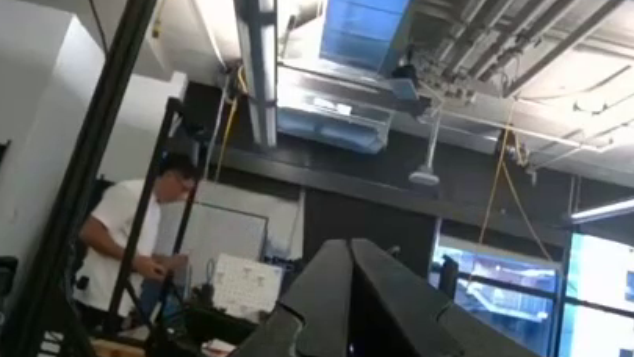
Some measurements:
Q: Give the depth of the spot at pixel (525, 193) relative to the camera.
A) 4.59 m
B) 8.23 m
C) 2.56 m
D) 14.76 m
A: A)
Q: Give me the range from the camera to the spot at pixel (608, 10).
A) 4.42 m
B) 2.63 m
A: B)
Q: Looking at this photo, what's the depth of the spot at pixel (522, 224)?
A) 4.48 m
B) 2.82 m
C) 7.13 m
A: A)
Q: Next, the distance between the spot at pixel (525, 193) and the spot at pixel (522, 243).
A) 0.46 m
B) 0.29 m
A: A)
Q: Range to the spot at pixel (378, 55)?
A) 9.81 m
B) 5.39 m
C) 2.96 m
A: C)
Q: How far from the camera would you say the spot at pixel (603, 38) is?
A) 1.88 m
B) 3.04 m
C) 4.92 m
D) 1.16 m
A: B)
